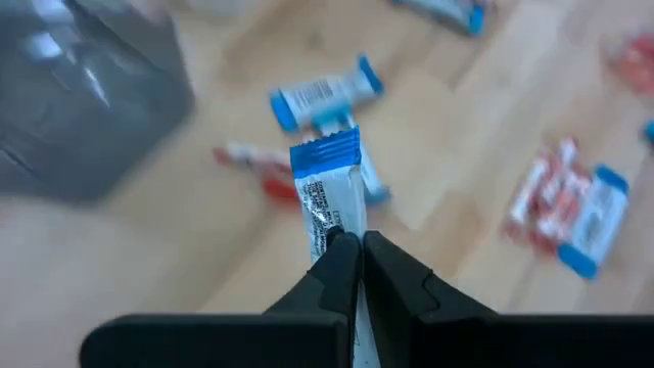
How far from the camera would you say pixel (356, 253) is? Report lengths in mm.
87 mm
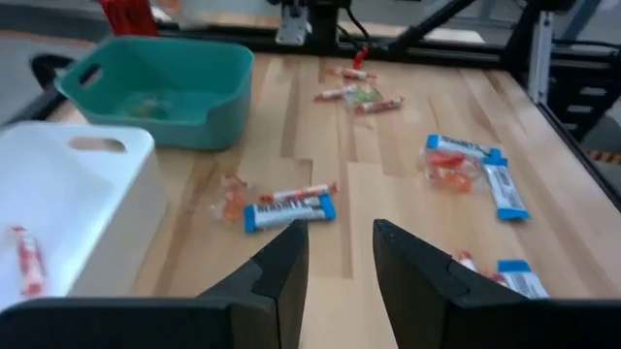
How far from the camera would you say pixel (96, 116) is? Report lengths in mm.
349 mm
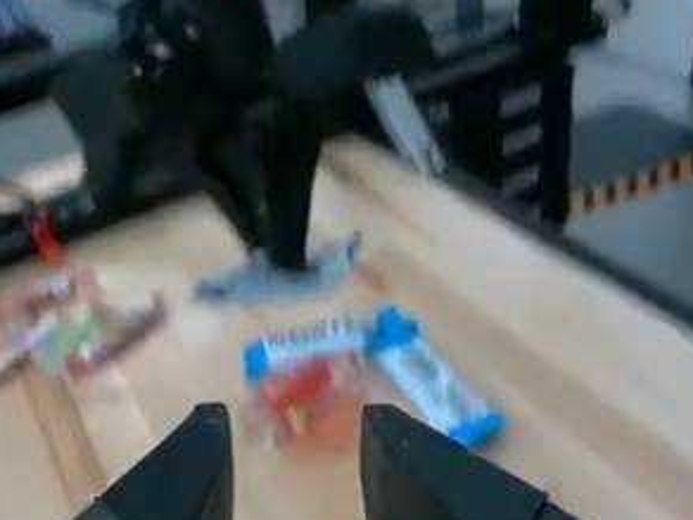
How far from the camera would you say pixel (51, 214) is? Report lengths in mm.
606 mm
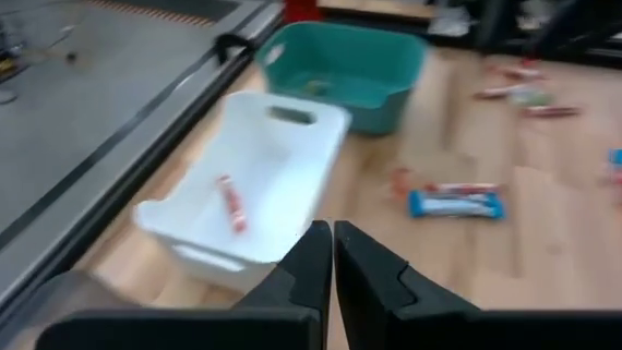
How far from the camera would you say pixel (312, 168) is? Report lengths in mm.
415 mm
